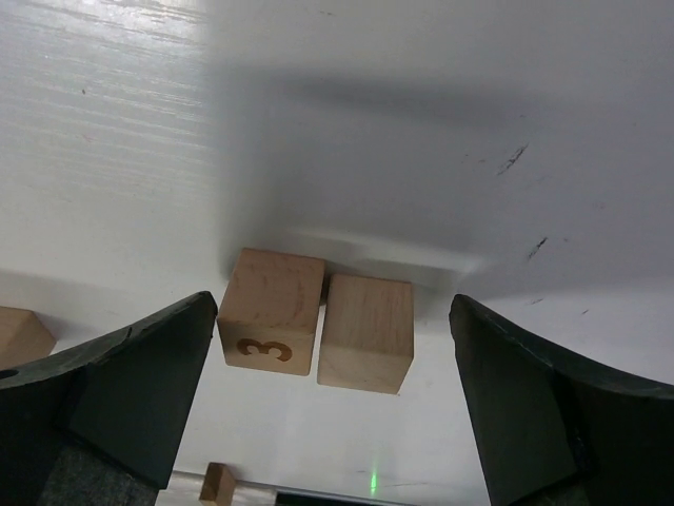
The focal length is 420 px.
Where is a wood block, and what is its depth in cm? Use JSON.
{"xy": [365, 353], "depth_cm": 12.7}
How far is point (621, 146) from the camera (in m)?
0.10
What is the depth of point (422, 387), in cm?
21.1
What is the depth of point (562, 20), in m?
0.08
